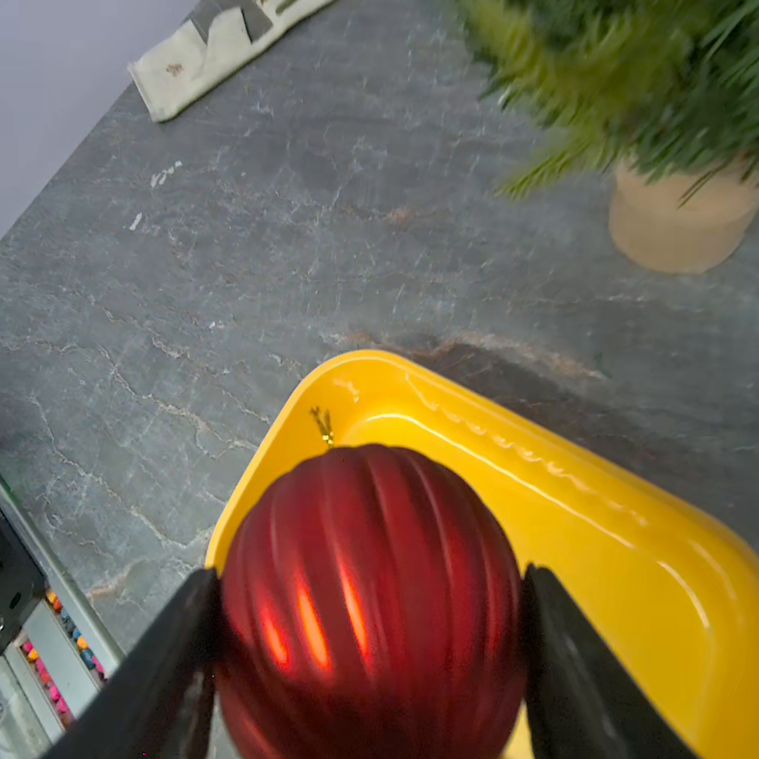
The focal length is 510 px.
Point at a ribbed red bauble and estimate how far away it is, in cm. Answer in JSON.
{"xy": [371, 672], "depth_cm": 6.9}
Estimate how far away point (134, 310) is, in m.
0.458
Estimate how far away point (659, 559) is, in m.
0.258
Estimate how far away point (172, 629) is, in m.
0.071
